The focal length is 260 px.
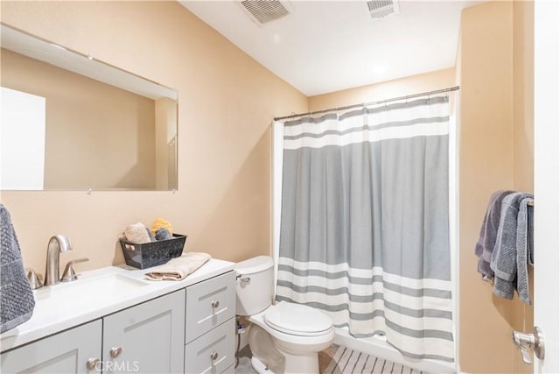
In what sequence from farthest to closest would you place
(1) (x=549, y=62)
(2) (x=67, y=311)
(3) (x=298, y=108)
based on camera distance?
(3) (x=298, y=108)
(2) (x=67, y=311)
(1) (x=549, y=62)

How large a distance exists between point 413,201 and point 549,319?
140cm

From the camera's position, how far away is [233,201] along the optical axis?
6.85ft

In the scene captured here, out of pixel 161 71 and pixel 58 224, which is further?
pixel 161 71

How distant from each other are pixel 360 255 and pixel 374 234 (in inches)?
7.9

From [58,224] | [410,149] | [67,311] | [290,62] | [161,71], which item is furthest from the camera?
[290,62]

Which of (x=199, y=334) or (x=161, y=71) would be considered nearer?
(x=199, y=334)

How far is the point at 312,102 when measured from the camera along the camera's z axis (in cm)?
325

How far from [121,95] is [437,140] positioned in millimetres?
2001

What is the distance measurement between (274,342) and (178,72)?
75.0 inches

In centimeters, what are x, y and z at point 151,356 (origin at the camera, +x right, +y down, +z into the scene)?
(-50, 66, 102)

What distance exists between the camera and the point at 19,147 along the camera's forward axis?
1.06 metres

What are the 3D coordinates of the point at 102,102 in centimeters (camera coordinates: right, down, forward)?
(-90, -43, 134)

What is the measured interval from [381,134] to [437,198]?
2.03 feet

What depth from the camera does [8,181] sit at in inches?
40.0

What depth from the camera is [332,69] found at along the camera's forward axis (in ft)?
8.29

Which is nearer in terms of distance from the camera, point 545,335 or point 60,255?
point 545,335

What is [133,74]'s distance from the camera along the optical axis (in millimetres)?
1432

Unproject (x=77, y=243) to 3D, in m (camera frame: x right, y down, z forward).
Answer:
(-0.93, 0.26, 1.20)

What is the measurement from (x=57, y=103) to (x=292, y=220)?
1.80m

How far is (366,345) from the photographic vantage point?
2096mm

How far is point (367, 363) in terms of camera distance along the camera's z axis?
6.52ft

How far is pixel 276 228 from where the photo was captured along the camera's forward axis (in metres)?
2.57
